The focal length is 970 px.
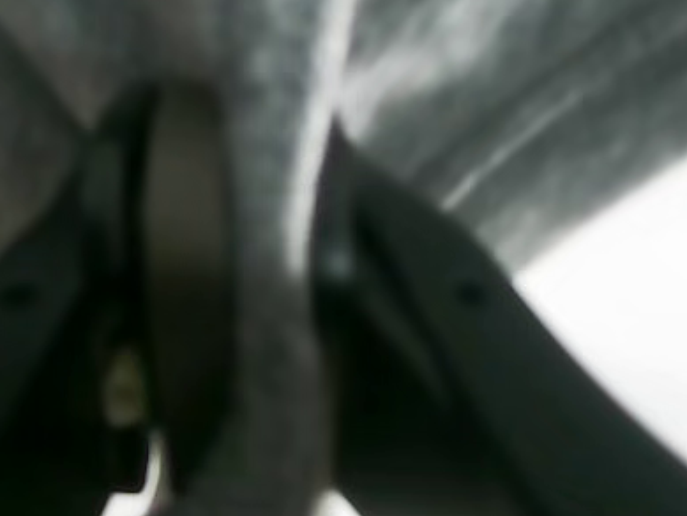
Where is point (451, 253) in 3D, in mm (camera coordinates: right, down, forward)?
(9, -1, 89)

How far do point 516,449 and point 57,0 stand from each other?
0.247 feet

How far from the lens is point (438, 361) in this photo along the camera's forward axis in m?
0.08

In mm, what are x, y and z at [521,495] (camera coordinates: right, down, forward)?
(11, 15, 65)

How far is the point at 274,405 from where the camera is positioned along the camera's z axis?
97mm

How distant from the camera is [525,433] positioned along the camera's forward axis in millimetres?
69

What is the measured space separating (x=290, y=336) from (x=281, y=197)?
0.045 feet

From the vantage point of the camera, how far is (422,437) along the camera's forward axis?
0.08 m

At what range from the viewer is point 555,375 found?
0.07 metres

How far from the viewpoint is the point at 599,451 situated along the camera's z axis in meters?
0.07

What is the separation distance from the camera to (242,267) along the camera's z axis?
0.09m

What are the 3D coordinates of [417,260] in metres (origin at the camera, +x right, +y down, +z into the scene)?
(0.006, 0.000, 0.087)

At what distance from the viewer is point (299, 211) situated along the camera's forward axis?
9.4 cm

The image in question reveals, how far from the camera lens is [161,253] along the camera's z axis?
9.2 cm
